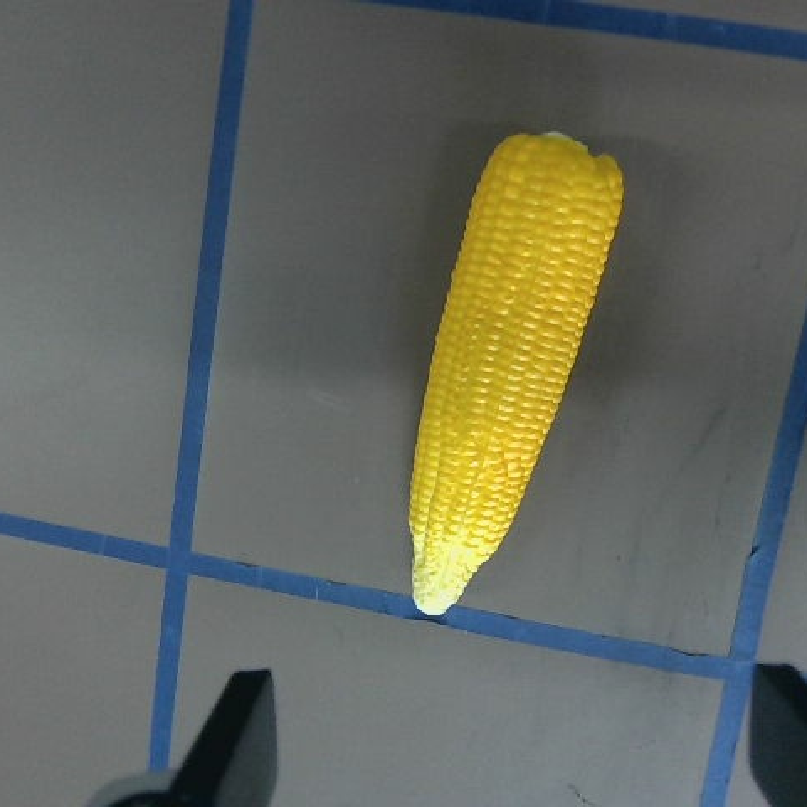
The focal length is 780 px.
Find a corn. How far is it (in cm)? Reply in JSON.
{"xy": [547, 202], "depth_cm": 25.1}
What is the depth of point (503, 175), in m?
0.257
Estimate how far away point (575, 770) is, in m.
0.325
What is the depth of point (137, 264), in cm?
31.6
